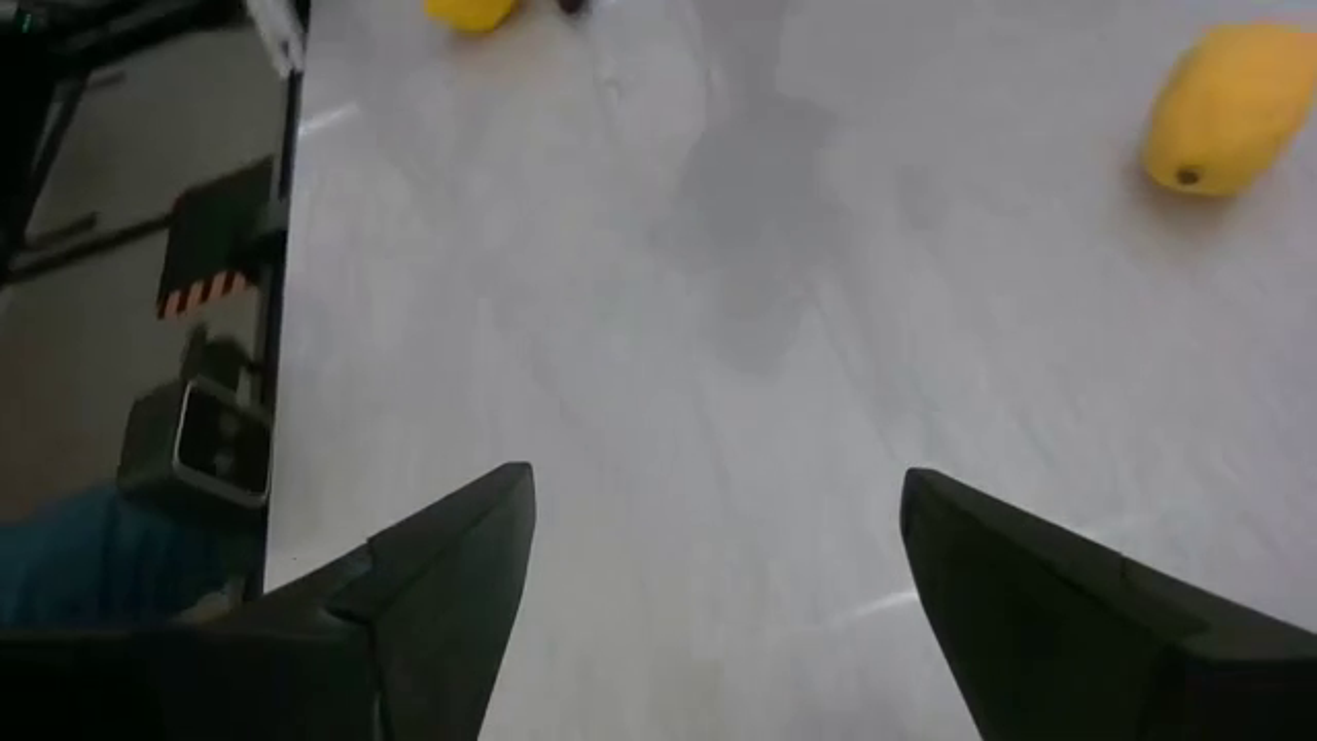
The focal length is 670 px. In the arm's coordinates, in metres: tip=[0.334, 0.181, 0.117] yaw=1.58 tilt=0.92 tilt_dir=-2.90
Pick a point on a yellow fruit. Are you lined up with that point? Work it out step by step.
Yellow fruit: at (1225, 112)
Where the gripper would land, going straight down: (808, 618)
Offset right in the image ≈ 0.159 m
Offset up in the image ≈ 0.151 m
Image right, in the arm's axes = (cos(yaw), sin(yaw)) = (cos(1.58), sin(1.58)) = (-0.009, 1.000)
Image up, in the arm's axes = (-sin(yaw), cos(yaw)) = (-1.000, -0.009)
Move = offset right × image right + offset up × image up = 0.159 × (-0.009, 1.000) + 0.151 × (-1.000, -0.009) = (-0.152, 0.158) m
New position = tip + move = (0.334, 0.181) + (-0.152, 0.158) = (0.182, 0.339) m
Distance to move = √((-0.152)² + 0.158²) = 0.219 m
Lined up (within 0.02 m)? 0.219 ≥ 0.02, so no
